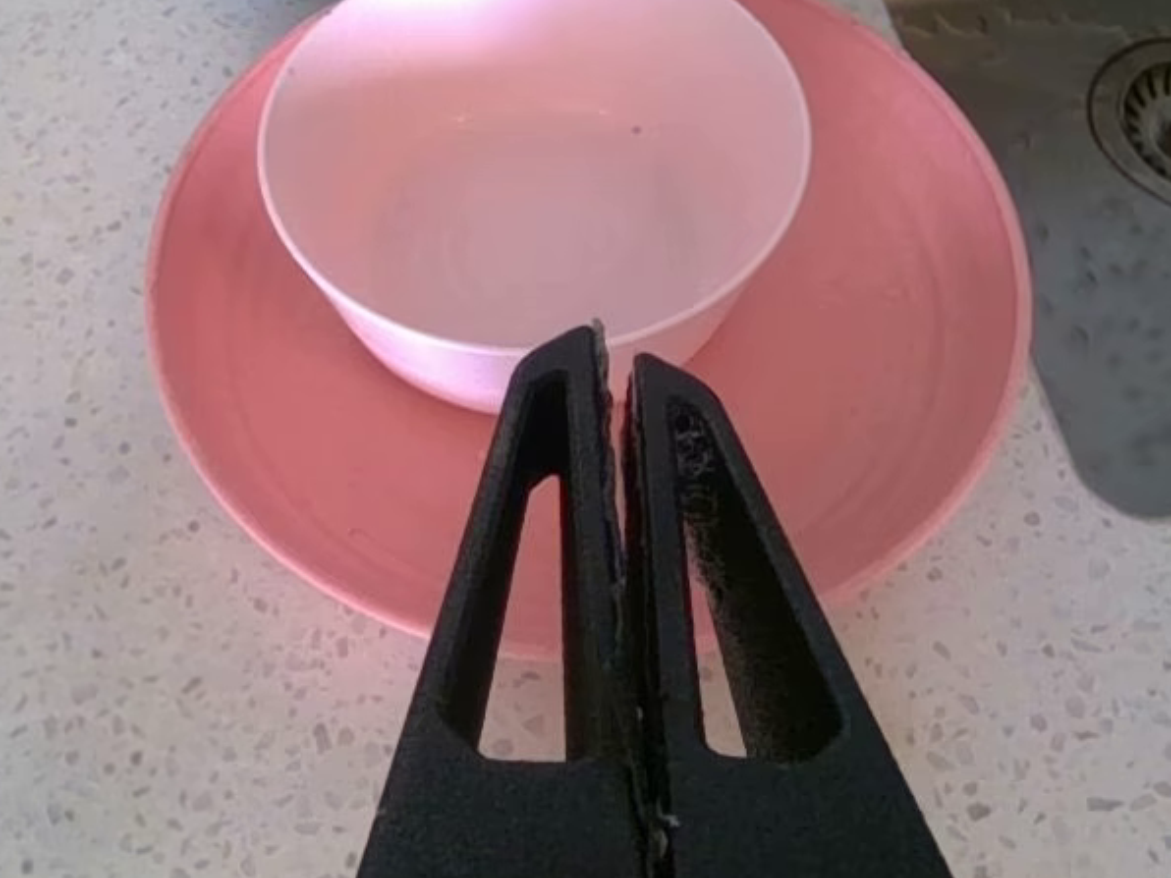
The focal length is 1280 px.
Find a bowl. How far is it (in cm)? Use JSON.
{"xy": [529, 136], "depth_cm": 30.7}
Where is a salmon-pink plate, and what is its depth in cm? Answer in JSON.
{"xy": [861, 362], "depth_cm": 27.0}
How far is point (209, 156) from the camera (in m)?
0.292
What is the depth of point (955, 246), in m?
0.281
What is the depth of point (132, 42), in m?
0.345
